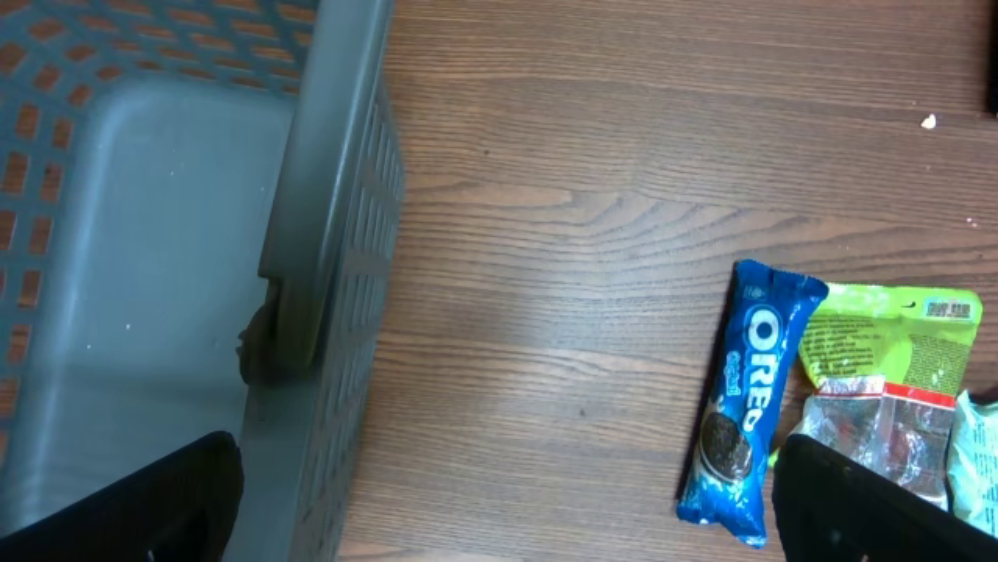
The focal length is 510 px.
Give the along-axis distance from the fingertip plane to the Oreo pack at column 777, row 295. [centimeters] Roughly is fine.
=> ~25 centimeters
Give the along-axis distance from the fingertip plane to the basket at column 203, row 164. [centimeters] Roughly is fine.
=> ~31 centimeters
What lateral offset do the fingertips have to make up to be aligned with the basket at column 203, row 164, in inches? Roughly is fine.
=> left: 9 inches
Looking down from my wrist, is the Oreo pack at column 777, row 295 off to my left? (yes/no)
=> no
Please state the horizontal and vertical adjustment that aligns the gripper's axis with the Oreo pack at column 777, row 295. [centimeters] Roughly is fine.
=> right: 20 centimeters / down: 10 centimeters
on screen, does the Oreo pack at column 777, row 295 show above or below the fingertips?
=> above
